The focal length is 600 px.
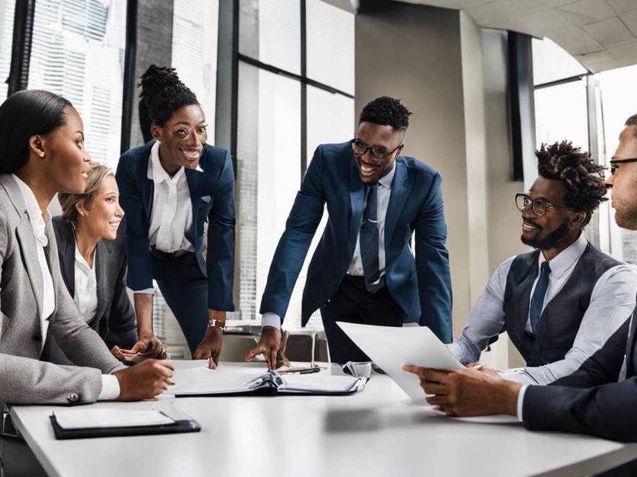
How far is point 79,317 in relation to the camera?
171 cm

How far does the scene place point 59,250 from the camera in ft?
8.22

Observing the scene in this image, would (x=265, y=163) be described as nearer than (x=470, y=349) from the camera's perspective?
No

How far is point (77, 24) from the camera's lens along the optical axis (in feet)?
14.5

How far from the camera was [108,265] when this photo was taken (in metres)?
2.73

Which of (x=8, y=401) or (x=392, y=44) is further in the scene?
(x=392, y=44)

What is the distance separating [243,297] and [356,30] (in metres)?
3.41

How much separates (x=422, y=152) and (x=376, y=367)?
4.73 metres

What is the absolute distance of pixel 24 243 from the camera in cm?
138

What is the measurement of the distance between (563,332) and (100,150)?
3.57 m

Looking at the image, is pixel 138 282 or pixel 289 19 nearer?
pixel 138 282

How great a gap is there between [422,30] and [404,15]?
277 mm

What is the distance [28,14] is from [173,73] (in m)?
1.83

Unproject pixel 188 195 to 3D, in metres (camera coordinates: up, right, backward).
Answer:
(0.21, -0.62, -2.89)

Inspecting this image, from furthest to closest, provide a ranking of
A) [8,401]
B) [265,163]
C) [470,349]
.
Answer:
[265,163]
[470,349]
[8,401]

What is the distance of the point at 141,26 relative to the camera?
4.71 m

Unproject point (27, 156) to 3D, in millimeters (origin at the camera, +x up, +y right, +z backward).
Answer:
(207, -736, -1521)

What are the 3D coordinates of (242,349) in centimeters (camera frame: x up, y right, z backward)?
(-67, -46, -367)

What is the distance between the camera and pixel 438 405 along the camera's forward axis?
3.82 feet

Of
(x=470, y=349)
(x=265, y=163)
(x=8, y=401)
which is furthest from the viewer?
(x=265, y=163)

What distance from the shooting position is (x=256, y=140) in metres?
5.72

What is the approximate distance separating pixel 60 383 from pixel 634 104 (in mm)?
7522

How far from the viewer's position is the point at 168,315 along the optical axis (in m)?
4.79
